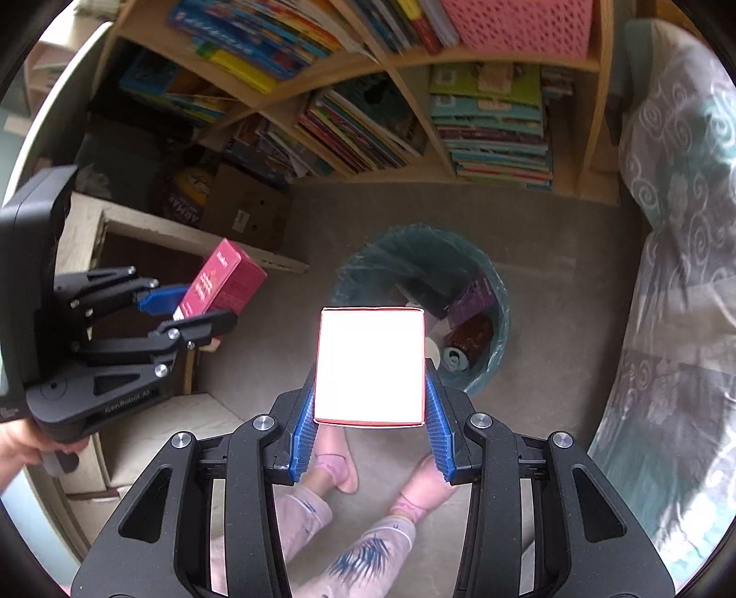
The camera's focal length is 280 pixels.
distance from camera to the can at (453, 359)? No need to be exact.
44 cm.
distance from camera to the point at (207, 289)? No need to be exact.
15 cm.
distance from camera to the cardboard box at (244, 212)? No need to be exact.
71 cm.
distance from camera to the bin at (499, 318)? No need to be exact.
30 cm.
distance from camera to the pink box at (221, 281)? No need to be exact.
15 cm.
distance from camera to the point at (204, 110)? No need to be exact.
46 cm.
